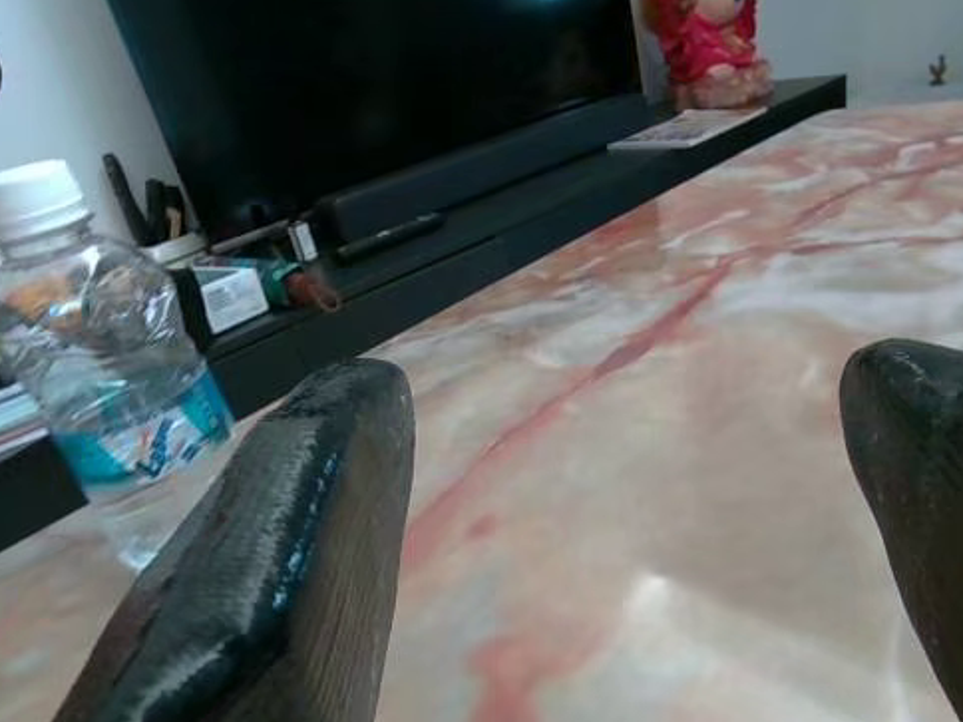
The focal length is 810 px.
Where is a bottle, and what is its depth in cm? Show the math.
Position in the image: (92, 355)
Endpoints: (28, 392), (177, 296)
Size in the image = √((177 - 28)² + (392 - 296)²) = 177 px
Actual size ≈ 5.2 cm
Distance = focal length × actual size / size in the image = 810 × 5.2 / 177 = 23.8 cm
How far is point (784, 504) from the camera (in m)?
0.254
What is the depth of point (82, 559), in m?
0.315
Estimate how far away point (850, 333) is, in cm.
33.5
